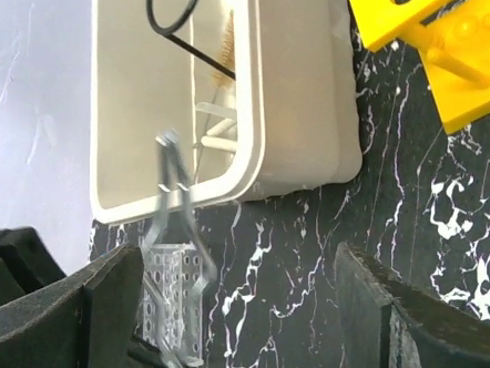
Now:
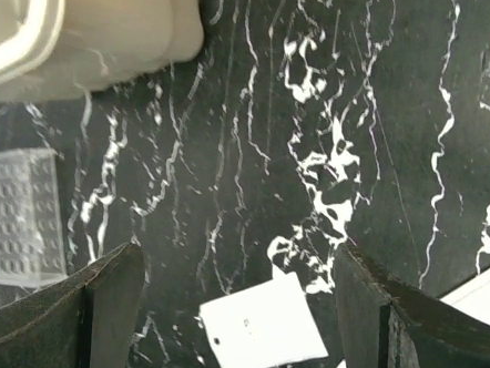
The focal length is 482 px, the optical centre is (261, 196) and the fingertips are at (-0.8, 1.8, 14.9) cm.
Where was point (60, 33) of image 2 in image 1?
[257, 176]
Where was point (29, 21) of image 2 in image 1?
[233, 166]
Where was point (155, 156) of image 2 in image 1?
[298, 266]
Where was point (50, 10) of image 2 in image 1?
[253, 159]
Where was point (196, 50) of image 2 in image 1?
[352, 178]
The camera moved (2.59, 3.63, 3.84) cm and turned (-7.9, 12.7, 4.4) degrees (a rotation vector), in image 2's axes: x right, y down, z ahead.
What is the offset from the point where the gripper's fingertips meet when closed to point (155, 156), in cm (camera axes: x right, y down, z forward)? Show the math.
Same point in image 1: (298, 266)
Lens distortion: small
With the camera's turn undone = (298, 266) rotated by (7.9, -12.7, -4.4) degrees = (193, 200)
Parallax in y = 200 - 156 = 44 px
Pixels from centre = 200 - 196 = 4 px
Depth = (focal length * move down - pixels from centre * move ahead) / parallax = (482 * 3.63 - 4 * 3.84) / 44 = (1749.66 - 15.36) / 44 = 1734.3 / 44 = 39.4 cm
Right of the camera = (x - centre x) * depth / focal length = (155 - 261) * 39.4 / 482 = -8.7 cm
Down from the camera = (y - centre y) * depth / focal length = (156 - 196) * 39.4 / 482 = -3.3 cm
From the fingertips = (right, down, depth) - fingertips = (-8.7, -3.3, 39.4) - (-0.8, 1.8, 14.9) = (-7.9, -5.1, 24.5) cm
Would closing now pinch that exact spot? no
